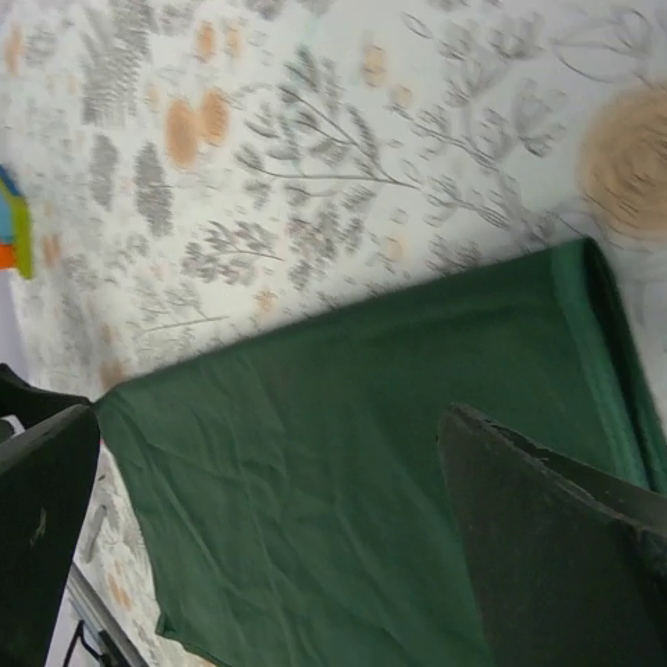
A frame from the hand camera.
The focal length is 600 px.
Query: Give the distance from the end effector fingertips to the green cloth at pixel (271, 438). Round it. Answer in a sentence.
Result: I'd put it at 18 centimeters.
